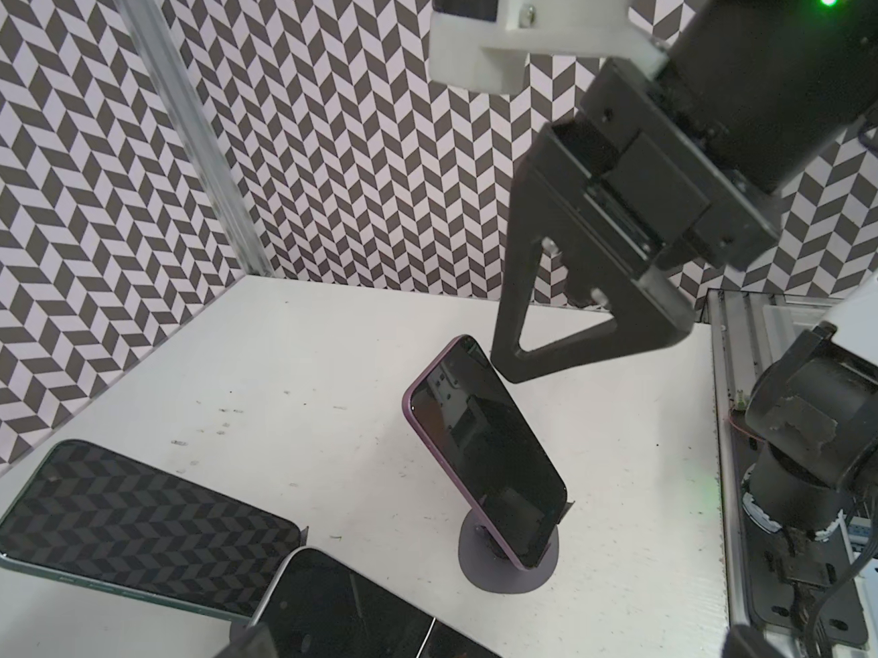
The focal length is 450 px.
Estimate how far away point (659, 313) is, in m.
0.129
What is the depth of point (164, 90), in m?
0.594
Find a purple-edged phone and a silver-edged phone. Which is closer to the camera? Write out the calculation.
Purple-edged phone: at (486, 452), depth ≈ 29.1 cm
Silver-edged phone: at (374, 647), depth ≈ 21.8 cm
Depths: 21.8 < 29.1
Answer: silver-edged phone
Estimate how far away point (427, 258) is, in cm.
69.3
